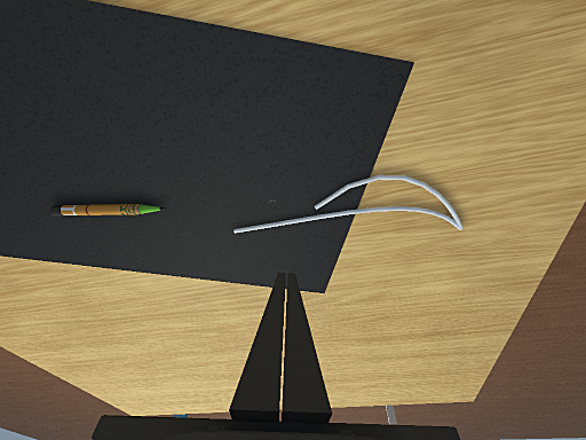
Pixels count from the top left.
Would a move to the left bring the gripper in line with the pen seen at (103, 210)? (Y/N)

Y.

Which one's nearer to the gripper jaws — point (525, 293) or point (132, 136)?

Point (132, 136).

Is point (271, 157) located at the right of the gripper, in this picture? (Y/N)

N.

From the camera, how far is the pen seen at (103, 210)? [mm]

234 millimeters.

